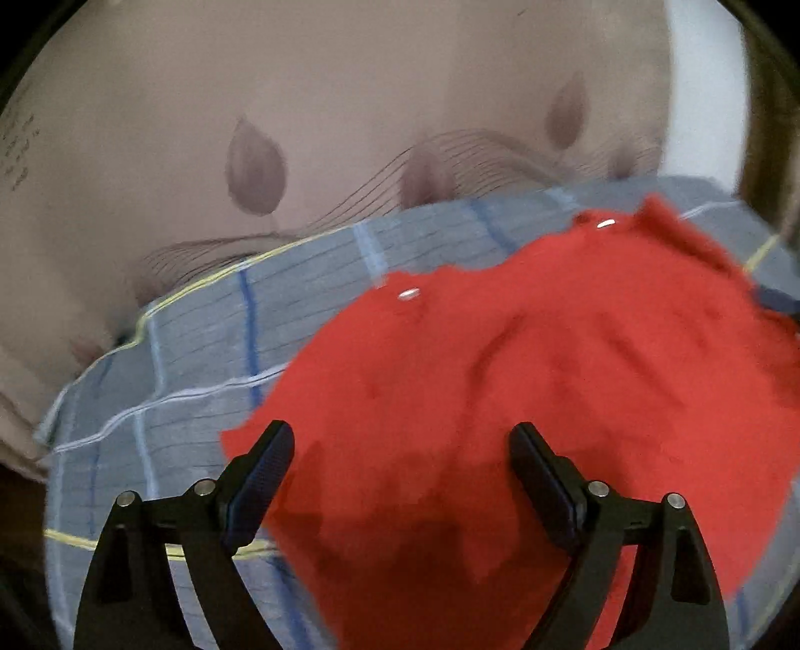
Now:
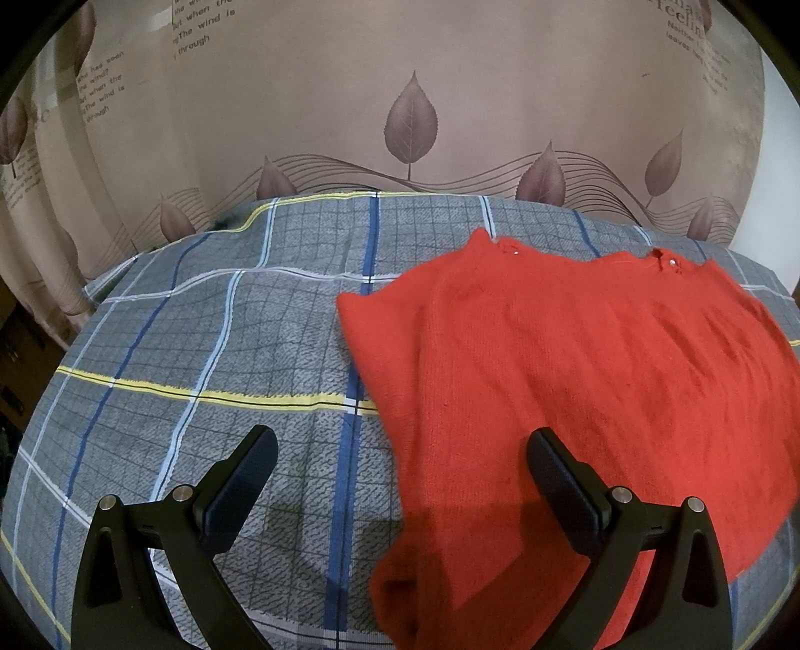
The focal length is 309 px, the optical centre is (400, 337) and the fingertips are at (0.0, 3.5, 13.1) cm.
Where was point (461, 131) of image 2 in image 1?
[316, 155]
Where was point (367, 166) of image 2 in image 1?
[226, 235]
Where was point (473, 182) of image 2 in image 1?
[347, 206]
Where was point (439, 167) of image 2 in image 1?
[304, 204]
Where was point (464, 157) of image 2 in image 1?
[329, 183]
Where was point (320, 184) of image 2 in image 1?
[188, 271]
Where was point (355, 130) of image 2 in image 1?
[198, 202]
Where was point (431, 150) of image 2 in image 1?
[288, 190]
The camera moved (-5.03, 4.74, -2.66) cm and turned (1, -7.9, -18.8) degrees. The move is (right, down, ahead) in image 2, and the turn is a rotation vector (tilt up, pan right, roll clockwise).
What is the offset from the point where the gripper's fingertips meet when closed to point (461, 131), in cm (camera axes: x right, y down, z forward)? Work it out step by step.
Match in image 1: (316, 155)
Lens distortion: too large to triangulate
Depth by eye ≈ 24.6 cm
Right of the camera ≈ 5.9 cm
Down from the camera ≈ -20.0 cm
Offset = (right, down, depth) - fingertips = (5.9, -20.0, 24.6) - (0.0, 3.5, 13.1) = (5.9, -23.5, 11.5) cm
Would the fingertips close on that exact spot? no
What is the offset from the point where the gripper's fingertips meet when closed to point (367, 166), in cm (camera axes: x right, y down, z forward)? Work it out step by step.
Match in image 1: (226, 235)
Lens distortion: too large to triangulate
Depth by eye ≈ 27.7 cm
Right of the camera ≈ -3.4 cm
Down from the camera ≈ -17.3 cm
Offset = (right, down, depth) - fingertips = (-3.4, -17.3, 27.7) - (0.0, 3.5, 13.1) = (-3.4, -20.8, 14.6) cm
Would the fingertips close on that exact spot? no
